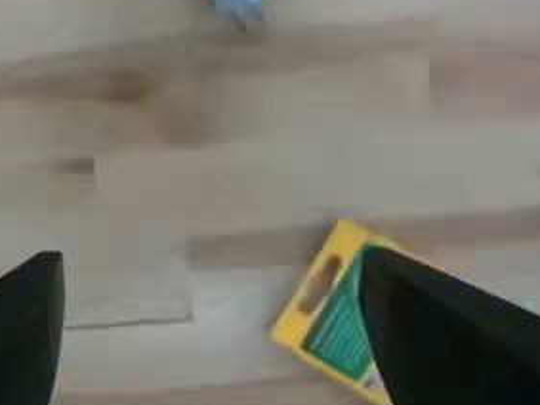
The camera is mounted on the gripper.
From the lens, point (166,365) is about thirty-two centimetres away.
The range from the camera to point (258,94) is thirty-two centimetres.
Seen from the camera, point (519,289) lies at a depth of thirty-four centimetres.
Compared with point (464,331), point (258,319) is farther from the lens by twenty-three centimetres.
Straight-line distance, point (498,272) to point (258,94): fifteen centimetres.
From the viewpoint of this photo, point (498,272) is thirty-three centimetres away.
The distance from the camera to point (336,344) is thirty-one centimetres.
